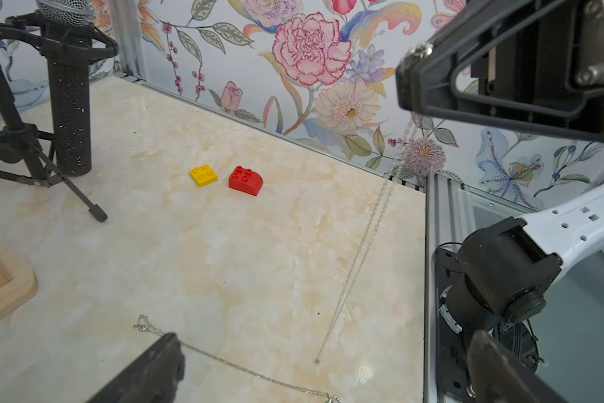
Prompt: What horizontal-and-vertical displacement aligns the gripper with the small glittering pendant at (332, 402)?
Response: 0.006 m right and 0.234 m down

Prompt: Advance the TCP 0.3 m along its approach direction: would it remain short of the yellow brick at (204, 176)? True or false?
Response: True

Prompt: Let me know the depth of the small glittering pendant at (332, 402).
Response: 0.299 m

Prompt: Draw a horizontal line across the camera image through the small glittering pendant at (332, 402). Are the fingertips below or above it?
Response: Above

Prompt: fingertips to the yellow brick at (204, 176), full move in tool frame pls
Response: 0.196 m left, 0.116 m down and 0.363 m forward

